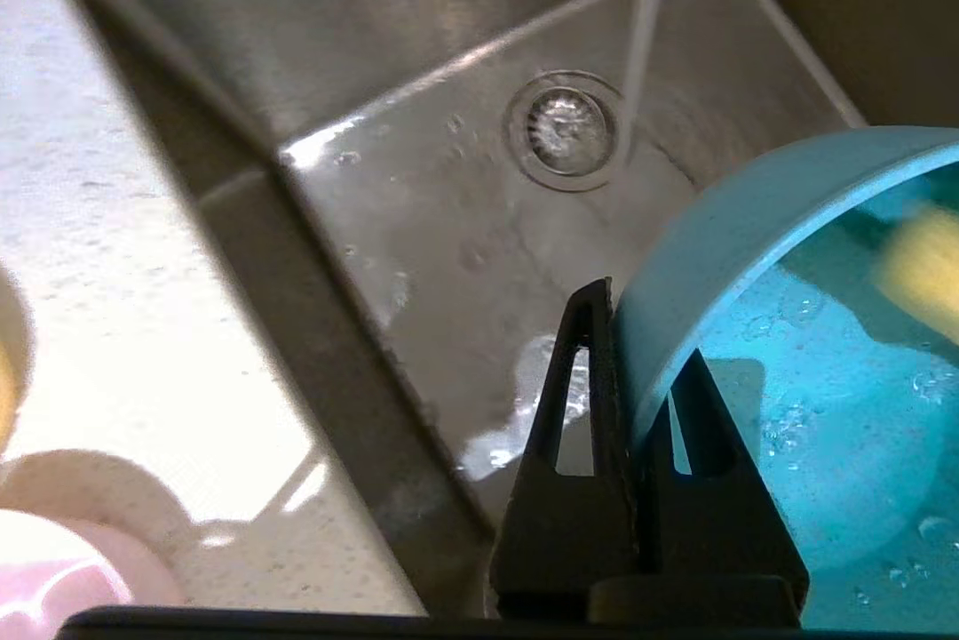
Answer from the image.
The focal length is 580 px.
The width across the drain strainer seen at (558, 114) works out to nine centimetres.
